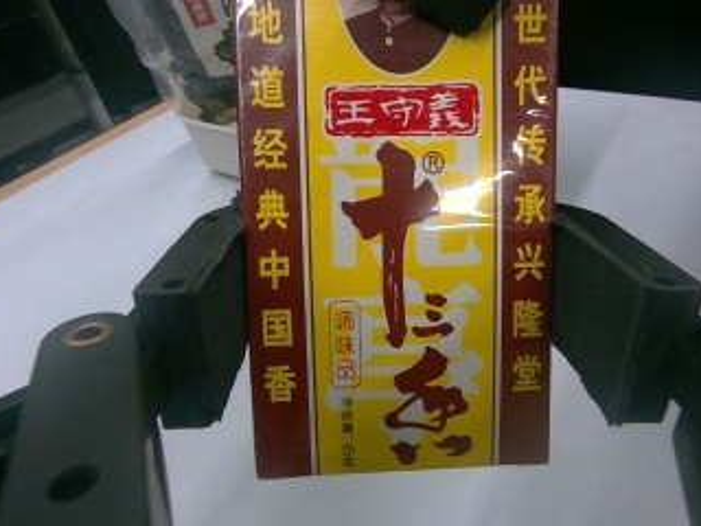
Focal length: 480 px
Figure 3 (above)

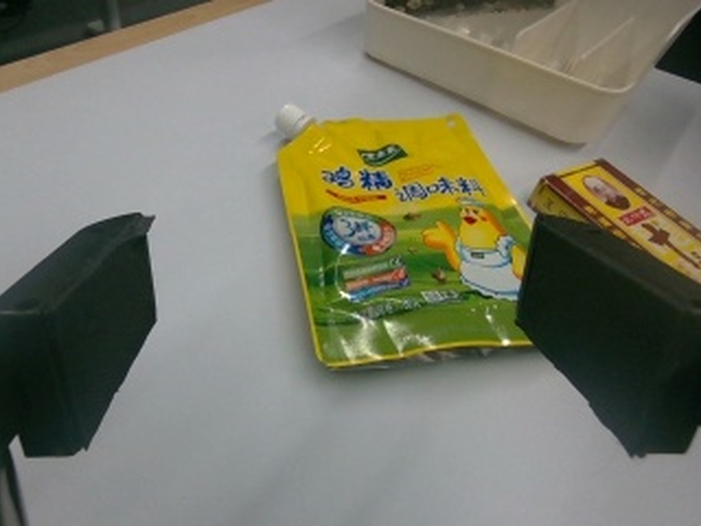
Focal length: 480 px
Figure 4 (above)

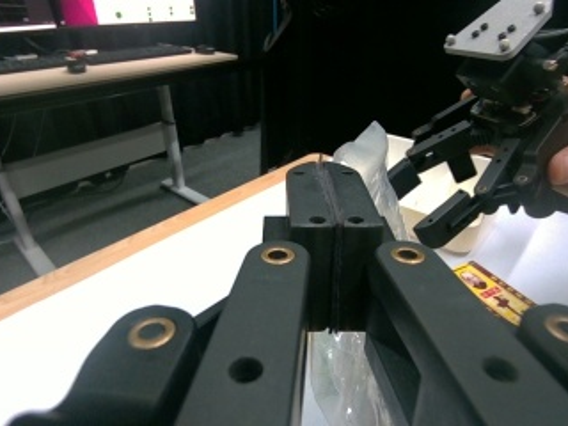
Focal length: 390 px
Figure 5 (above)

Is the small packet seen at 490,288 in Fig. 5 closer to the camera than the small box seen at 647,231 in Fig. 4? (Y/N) N.
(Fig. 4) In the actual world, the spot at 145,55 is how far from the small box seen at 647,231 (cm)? 39.0
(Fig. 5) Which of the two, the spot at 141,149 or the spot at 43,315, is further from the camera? spot at 141,149
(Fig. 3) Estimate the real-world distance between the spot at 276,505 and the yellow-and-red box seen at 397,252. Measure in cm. 13.5
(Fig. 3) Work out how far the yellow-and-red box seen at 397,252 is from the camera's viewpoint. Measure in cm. 8.4
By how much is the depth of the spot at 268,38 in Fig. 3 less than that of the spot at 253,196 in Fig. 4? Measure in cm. 20.9
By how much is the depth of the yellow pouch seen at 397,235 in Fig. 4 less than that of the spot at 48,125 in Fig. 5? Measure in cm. 160.1
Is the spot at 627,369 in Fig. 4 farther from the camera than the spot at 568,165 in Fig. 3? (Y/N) N.
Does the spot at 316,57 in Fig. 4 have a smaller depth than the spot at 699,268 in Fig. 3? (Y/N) N.
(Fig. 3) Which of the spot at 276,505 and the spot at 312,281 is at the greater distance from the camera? spot at 276,505
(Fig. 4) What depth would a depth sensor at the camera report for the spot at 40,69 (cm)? 36.3
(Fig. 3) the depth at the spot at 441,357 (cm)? 8.5
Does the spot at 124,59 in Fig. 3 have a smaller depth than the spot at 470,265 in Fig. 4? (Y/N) N.
